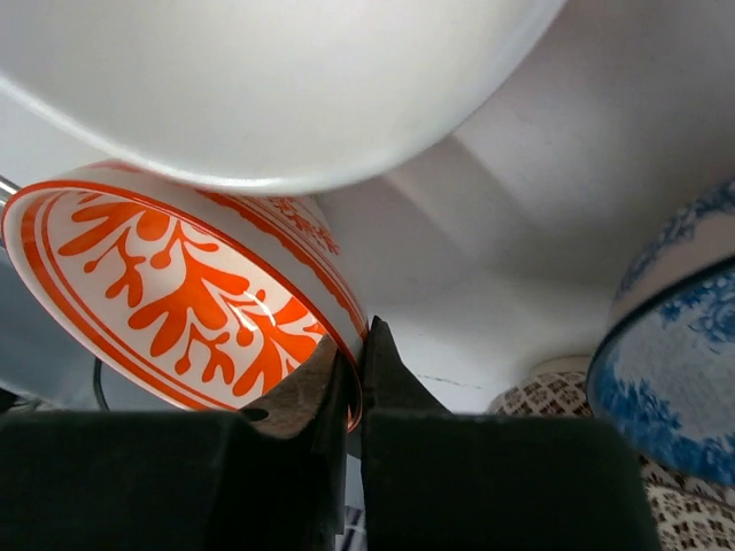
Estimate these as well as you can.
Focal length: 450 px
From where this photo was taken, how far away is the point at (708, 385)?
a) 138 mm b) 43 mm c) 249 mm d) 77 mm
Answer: a
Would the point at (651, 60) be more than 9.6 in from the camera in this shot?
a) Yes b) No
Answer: b
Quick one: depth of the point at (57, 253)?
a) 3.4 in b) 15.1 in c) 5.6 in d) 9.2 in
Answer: c
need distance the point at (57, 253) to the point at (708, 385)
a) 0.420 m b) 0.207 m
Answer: b
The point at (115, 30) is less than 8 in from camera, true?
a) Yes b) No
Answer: a
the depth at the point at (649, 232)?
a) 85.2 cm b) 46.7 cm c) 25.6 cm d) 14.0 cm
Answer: d
